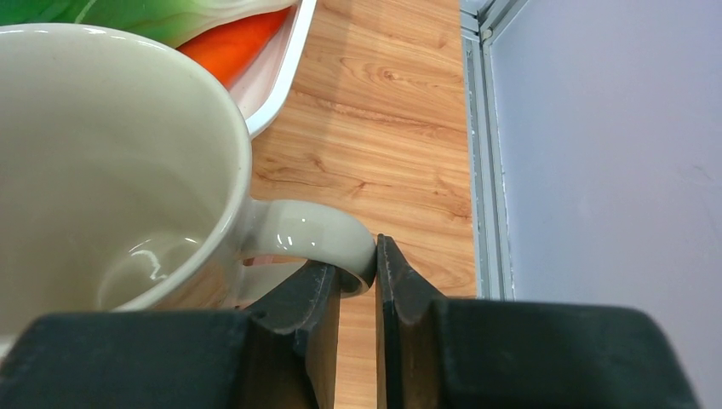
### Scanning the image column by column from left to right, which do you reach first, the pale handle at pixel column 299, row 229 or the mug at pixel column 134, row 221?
the mug

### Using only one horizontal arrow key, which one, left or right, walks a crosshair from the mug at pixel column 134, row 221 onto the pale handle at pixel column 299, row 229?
right

